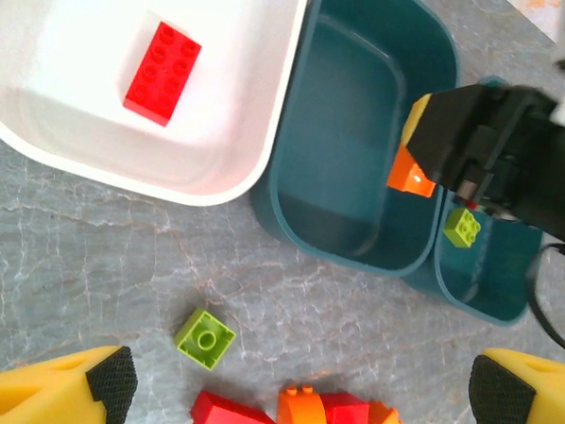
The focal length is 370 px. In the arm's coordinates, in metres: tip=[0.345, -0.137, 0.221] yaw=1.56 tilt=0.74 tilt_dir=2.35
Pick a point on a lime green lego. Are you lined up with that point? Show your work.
Lime green lego: at (204, 339)
Going straight down, the gripper lands at: (151, 289)
Error right in the image ≈ 0.034 m
Error up in the image ≈ -0.039 m
Image right, in the arm's axes = (cos(yaw), sin(yaw)) = (cos(1.56), sin(1.56)) = (0.011, 1.000)
Image up, in the arm's axes = (-sin(yaw), cos(yaw)) = (-1.000, 0.011)
Move = error right × image right + error up × image up = 0.034 × (0.011, 1.000) + (-0.039) × (-1.000, 0.011) = (0.039, 0.034) m
New position = tip + move = (0.345, -0.137) + (0.039, 0.034) = (0.384, -0.103) m
Length of the move = √(0.039² + 0.034²) = 0.052 m
Lined up (within 0.02 m)? 0.052 ≥ 0.02, so no
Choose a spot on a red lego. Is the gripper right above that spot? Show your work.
Red lego: at (168, 60)
Going straight down, the gripper lands at: (151, 289)
Error right in the image ≈ 0.006 m
Error up in the image ≈ 0.162 m
Image right, in the arm's axes = (cos(yaw), sin(yaw)) = (cos(1.56), sin(1.56)) = (0.011, 1.000)
Image up, in the arm's axes = (-sin(yaw), cos(yaw)) = (-1.000, 0.011)
Move = error right × image right + error up × image up = 0.006 × (0.011, 1.000) + 0.162 × (-1.000, 0.011) = (-0.162, 0.008) m
New position = tip + move = (0.345, -0.137) + (-0.162, 0.008) = (0.183, -0.129) m
Length of the move = √((-0.162)² + 0.008²) = 0.162 m
Lined up (within 0.02 m)? 0.162 ≥ 0.02, so no
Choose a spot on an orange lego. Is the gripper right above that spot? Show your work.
Orange lego: at (300, 413)
Going straight down, the gripper lands at: (151, 289)
Error right in the image ≈ 0.110 m
Error up in the image ≈ -0.106 m
Image right, in the arm's axes = (cos(yaw), sin(yaw)) = (cos(1.56), sin(1.56)) = (0.011, 1.000)
Image up, in the arm's axes = (-sin(yaw), cos(yaw)) = (-1.000, 0.011)
Move = error right × image right + error up × image up = 0.110 × (0.011, 1.000) + (-0.106) × (-1.000, 0.011) = (0.107, 0.109) m
New position = tip + move = (0.345, -0.137) + (0.107, 0.109) = (0.452, -0.028) m
Length of the move = √(0.107² + 0.109²) = 0.153 m
Lined up (within 0.02 m)? 0.153 ≥ 0.02, so no
